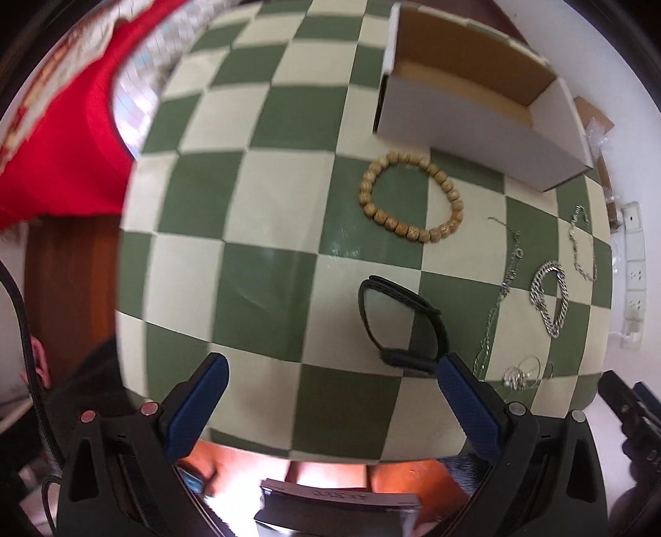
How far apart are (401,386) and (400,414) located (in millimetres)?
26

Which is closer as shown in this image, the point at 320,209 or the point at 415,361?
the point at 415,361

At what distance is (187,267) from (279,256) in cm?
7.9

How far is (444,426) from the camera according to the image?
16.7cm

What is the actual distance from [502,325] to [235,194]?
0.790ft

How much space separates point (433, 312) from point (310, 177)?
0.436ft

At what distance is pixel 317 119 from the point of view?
0.188 metres

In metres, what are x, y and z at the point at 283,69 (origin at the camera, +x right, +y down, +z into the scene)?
(-0.047, -0.200, 0.195)

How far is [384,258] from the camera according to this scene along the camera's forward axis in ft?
0.585

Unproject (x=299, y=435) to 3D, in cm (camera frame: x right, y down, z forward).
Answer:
(-2.5, 13.3, 17.1)

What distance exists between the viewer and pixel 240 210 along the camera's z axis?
0.185 m

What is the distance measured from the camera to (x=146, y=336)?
0.181 m

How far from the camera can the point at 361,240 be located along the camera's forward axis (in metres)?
0.180

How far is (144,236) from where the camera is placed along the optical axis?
187 mm

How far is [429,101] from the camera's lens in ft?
0.428

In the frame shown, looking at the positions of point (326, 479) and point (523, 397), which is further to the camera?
point (326, 479)

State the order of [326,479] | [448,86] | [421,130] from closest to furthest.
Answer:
[448,86], [421,130], [326,479]

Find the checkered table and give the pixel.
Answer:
(264, 197)
